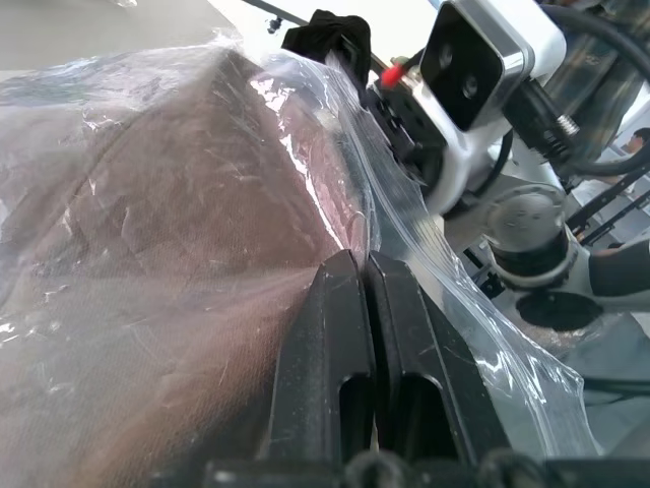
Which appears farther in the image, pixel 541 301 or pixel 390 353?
pixel 541 301

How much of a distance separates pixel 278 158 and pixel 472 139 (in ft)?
0.278

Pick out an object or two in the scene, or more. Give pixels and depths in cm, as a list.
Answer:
- cap (152, 273): 11.0 cm

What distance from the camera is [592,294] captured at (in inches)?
12.03

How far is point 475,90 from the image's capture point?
0.148 metres

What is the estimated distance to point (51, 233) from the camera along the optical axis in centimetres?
10.9

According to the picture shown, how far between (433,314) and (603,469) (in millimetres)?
32

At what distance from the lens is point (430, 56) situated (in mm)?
160

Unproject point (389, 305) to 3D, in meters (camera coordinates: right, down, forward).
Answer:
(0.012, 0.011, 0.072)

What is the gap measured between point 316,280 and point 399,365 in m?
0.026

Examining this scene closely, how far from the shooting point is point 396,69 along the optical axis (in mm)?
179

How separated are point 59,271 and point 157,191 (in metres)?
0.035

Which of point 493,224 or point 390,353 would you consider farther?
point 493,224

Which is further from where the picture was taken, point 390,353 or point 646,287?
point 646,287

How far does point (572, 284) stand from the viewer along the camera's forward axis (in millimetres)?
310

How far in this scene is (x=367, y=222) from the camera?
0.105m

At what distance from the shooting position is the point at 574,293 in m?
0.312

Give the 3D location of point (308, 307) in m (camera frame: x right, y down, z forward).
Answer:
(-0.003, 0.012, 0.074)
